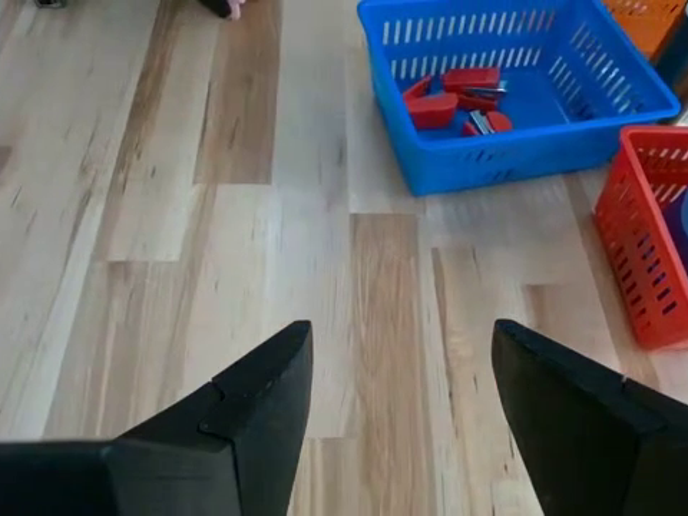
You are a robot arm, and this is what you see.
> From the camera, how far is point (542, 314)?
It's 238mm away.
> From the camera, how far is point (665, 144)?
It's 233mm away.
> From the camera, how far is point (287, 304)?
It's 234mm away.
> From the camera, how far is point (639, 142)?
It's 232mm away.
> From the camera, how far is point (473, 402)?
It's 215mm away.
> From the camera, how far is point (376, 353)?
It's 224mm away.
